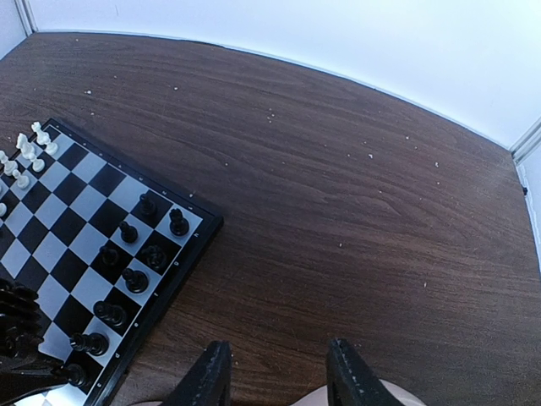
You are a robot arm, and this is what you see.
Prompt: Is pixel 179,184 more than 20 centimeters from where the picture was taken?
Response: yep

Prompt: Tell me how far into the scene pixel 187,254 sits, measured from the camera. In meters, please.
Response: 0.237 meters

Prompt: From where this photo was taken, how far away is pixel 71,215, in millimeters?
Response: 234 millimeters

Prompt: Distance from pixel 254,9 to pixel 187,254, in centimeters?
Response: 39.6 centimeters

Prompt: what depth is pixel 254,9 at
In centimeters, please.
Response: 39.9 centimeters

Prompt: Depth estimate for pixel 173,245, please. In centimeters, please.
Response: 23.9 centimeters

